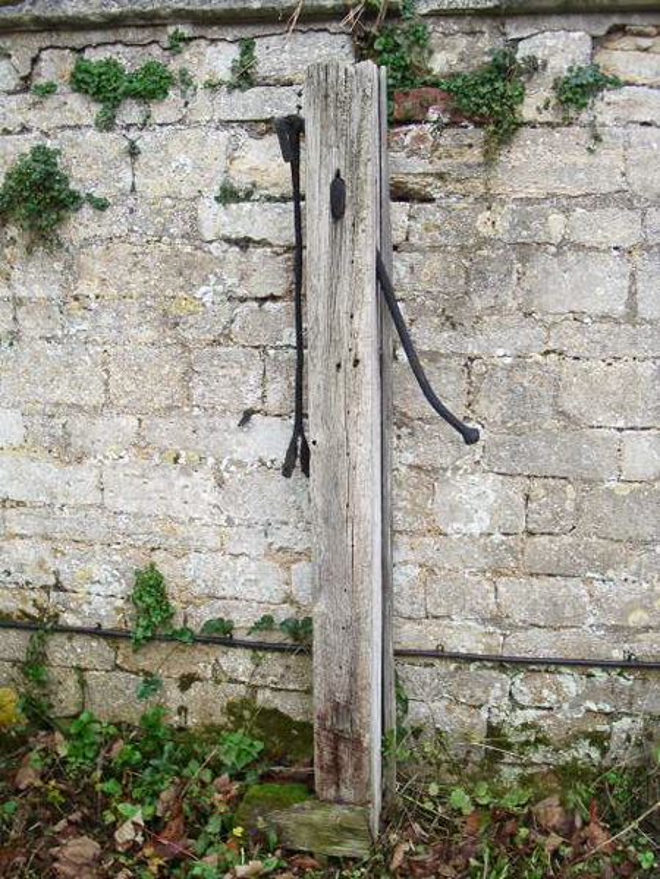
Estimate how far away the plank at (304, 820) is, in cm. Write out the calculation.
Edge pixels: (242, 800), (372, 844)
Real size ≈ 34.2 cm
Size in pixels = √((372 − 242)² + (844 − 800)²) = 137 px
Focal length ≈ 1040 px
Depth = focal length × real size / size in pixels = 1040 × 34.2 / 137 = 259.6 cm
